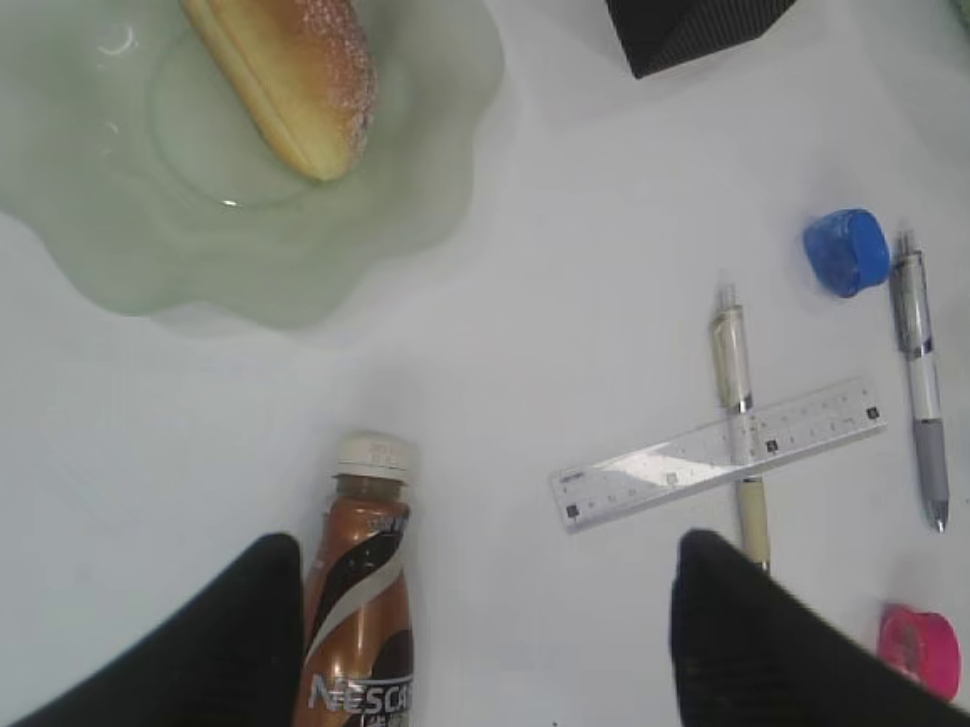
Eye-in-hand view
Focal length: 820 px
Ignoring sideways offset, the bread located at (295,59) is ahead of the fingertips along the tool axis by 0.25 m.
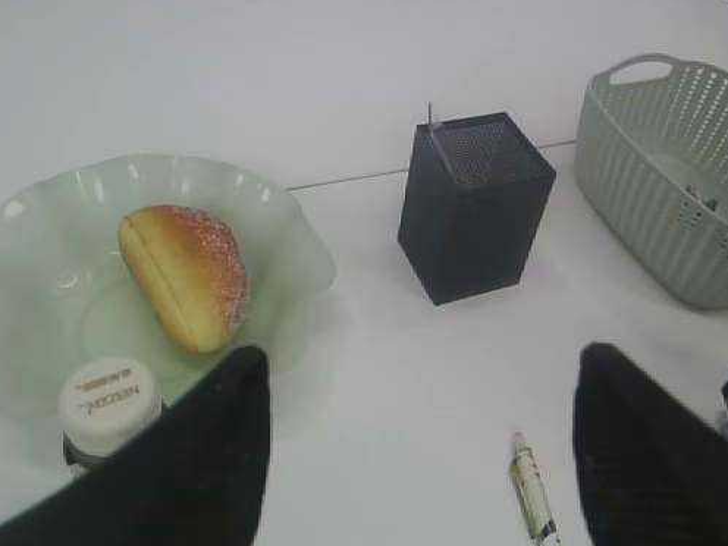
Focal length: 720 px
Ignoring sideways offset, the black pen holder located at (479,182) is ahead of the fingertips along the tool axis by 0.32 m.
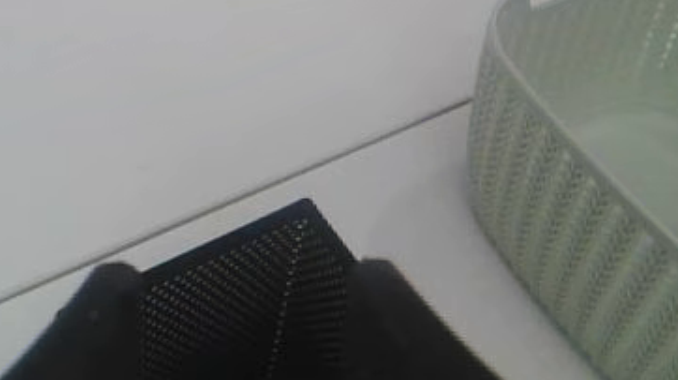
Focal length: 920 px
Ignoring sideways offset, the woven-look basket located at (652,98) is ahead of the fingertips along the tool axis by 0.28 m.
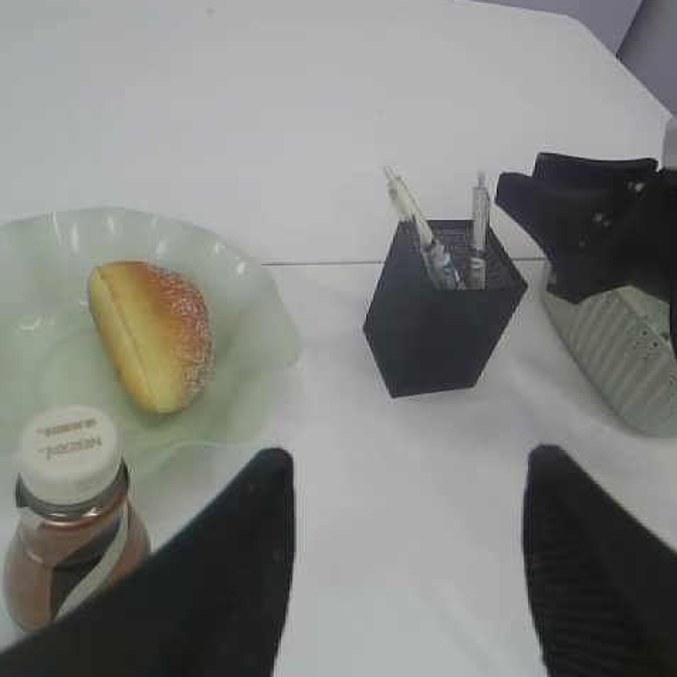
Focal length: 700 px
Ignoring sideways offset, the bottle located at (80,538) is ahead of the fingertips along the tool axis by 0.11 m.
